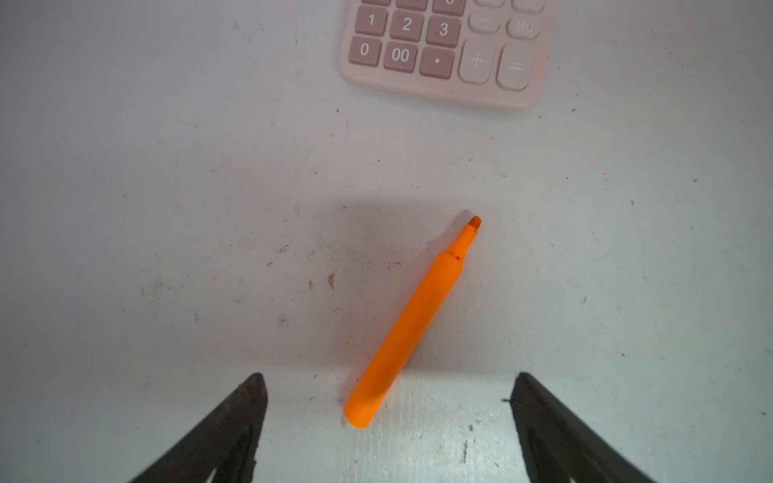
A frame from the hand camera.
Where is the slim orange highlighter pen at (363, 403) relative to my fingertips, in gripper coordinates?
left: 1.2 centimetres / down: 4.4 centimetres / forward: 2.5 centimetres
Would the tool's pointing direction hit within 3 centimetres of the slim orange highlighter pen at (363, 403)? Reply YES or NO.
NO
